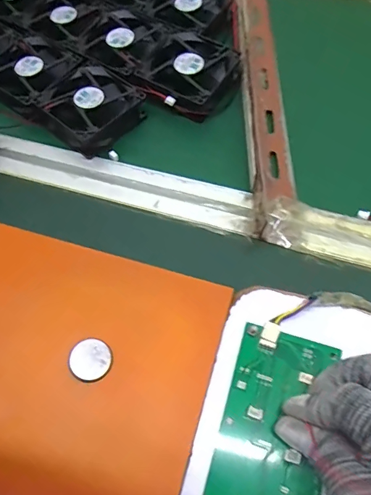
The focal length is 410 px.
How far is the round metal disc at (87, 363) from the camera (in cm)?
28.3
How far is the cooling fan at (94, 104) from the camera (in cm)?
40.4
